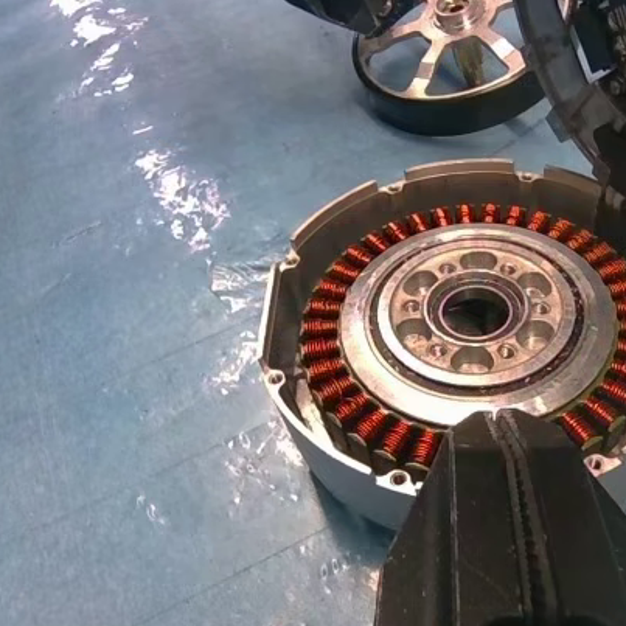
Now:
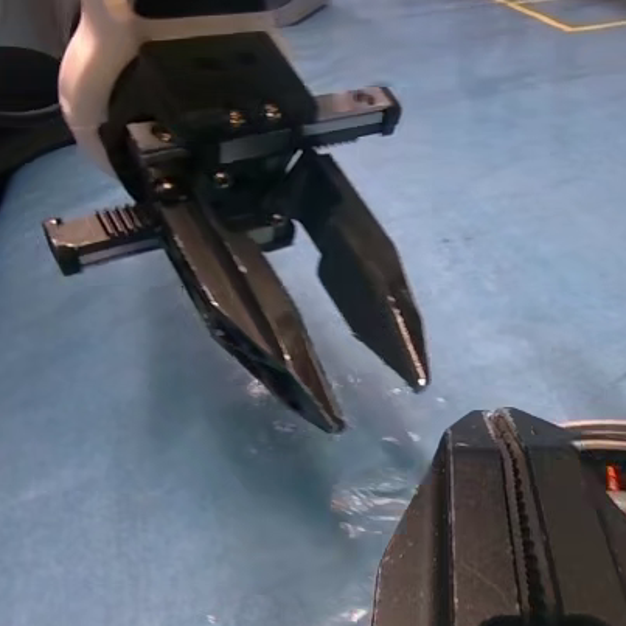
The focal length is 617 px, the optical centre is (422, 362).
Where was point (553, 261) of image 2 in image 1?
hidden
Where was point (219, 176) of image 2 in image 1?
out of view
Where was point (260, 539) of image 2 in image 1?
[145, 320]
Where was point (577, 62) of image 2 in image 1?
out of view
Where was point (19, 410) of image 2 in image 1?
out of view
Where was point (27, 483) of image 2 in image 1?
out of view
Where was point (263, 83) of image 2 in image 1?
out of view
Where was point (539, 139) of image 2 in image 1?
out of view
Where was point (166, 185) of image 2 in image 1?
out of view
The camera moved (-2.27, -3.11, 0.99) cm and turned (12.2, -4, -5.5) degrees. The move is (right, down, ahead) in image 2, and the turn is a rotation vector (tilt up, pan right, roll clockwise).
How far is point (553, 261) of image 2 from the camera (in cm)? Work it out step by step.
In image 1: hidden, so can't triangulate
Depth ≈ 28.3 cm
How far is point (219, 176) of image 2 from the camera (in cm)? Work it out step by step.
In image 1: out of view, so can't triangulate
Depth ≈ 16.8 cm
